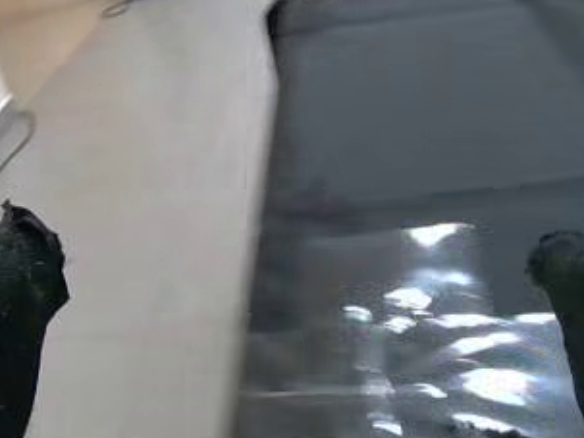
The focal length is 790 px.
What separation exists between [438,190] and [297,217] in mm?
51

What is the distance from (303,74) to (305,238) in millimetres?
146

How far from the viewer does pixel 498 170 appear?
28.8 cm

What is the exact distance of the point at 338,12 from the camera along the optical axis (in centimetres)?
46.3

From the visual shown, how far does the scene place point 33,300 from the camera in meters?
0.09

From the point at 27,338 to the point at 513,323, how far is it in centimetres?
15.8

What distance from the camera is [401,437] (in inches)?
7.61

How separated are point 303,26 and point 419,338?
278 millimetres

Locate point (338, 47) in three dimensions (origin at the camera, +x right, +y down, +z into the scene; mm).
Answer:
(25, -92, 415)

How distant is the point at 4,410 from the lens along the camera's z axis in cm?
8.4

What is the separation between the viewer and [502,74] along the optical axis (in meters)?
0.36

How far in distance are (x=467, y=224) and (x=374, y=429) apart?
0.299 feet

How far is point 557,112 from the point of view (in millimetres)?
318

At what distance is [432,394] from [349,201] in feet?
0.32

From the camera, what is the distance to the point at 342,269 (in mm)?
253

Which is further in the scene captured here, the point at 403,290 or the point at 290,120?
the point at 290,120

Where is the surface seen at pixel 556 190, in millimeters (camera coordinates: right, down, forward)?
(90, -10, 271)

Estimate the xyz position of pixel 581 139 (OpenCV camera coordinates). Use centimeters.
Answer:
(10.8, -3.0, 29.7)

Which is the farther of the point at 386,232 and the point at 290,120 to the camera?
the point at 290,120

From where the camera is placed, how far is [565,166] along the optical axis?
0.28 meters
